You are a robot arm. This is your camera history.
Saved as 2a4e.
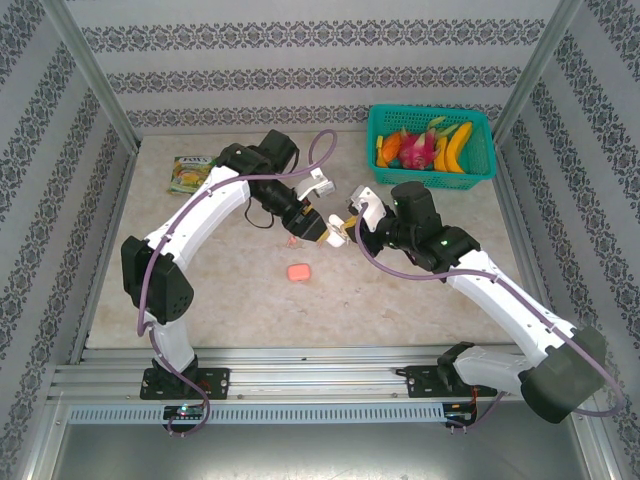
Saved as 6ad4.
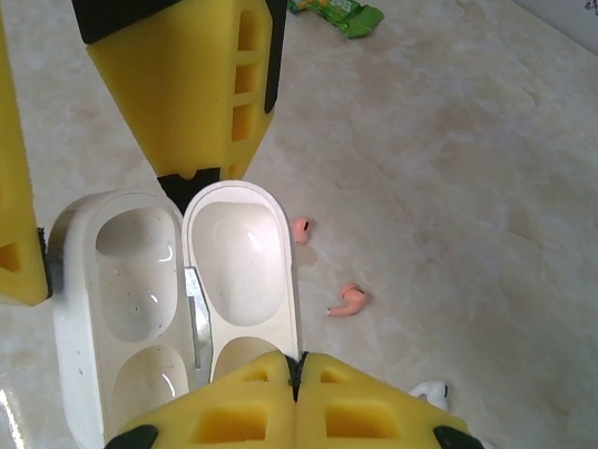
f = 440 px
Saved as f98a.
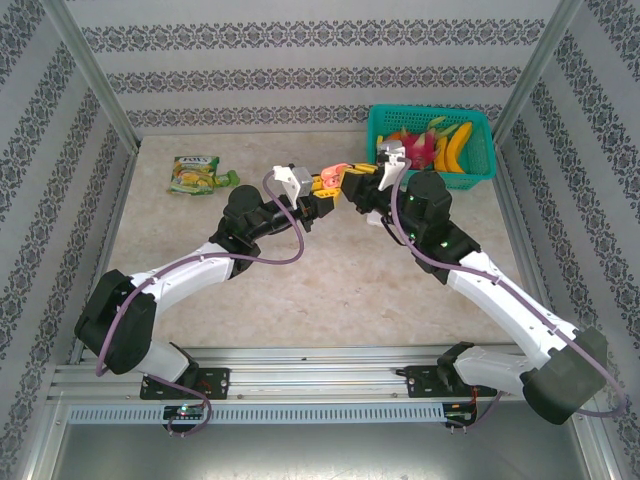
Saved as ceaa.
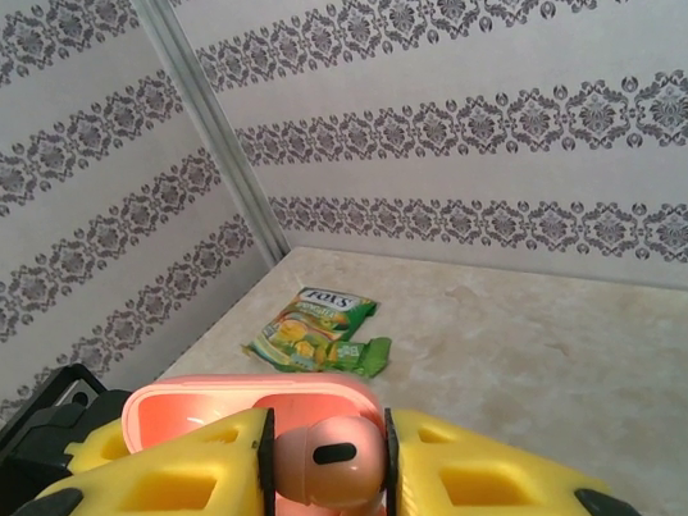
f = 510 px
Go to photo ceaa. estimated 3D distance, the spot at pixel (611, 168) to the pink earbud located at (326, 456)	52 centimetres
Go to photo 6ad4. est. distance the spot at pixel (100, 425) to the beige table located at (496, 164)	41 centimetres
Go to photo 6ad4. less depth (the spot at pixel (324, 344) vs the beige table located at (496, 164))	the spot at pixel (324, 344)
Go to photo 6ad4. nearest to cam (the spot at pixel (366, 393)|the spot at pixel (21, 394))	the spot at pixel (366, 393)
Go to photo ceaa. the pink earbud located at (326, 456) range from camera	8 centimetres
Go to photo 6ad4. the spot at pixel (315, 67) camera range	47 centimetres
